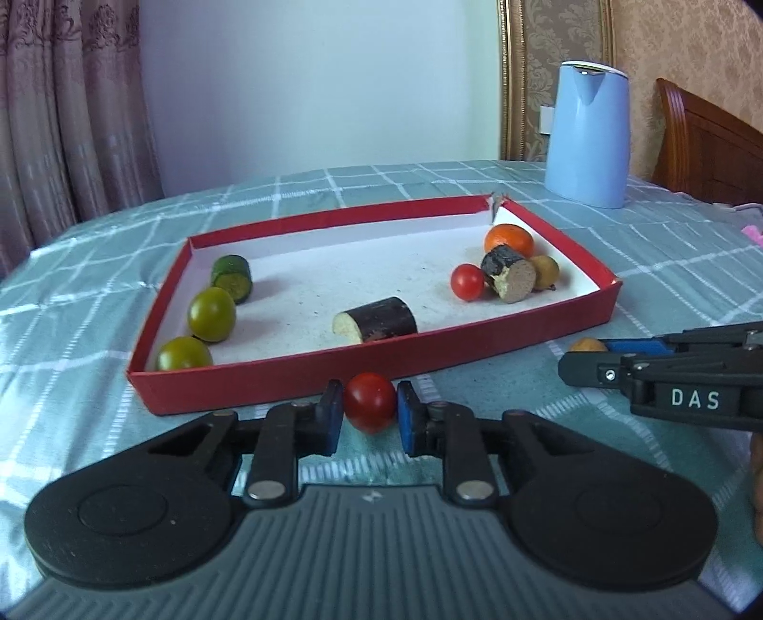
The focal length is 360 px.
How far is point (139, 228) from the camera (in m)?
0.438
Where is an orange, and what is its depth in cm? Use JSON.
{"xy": [512, 235], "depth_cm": 27.4}
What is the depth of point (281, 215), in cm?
42.9
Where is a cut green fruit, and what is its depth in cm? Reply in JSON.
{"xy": [231, 274], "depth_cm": 24.4}
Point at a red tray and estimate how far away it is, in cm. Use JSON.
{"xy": [316, 265], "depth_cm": 30.1}
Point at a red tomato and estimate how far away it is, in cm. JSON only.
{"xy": [369, 392], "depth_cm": 14.1}
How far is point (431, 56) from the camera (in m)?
0.908
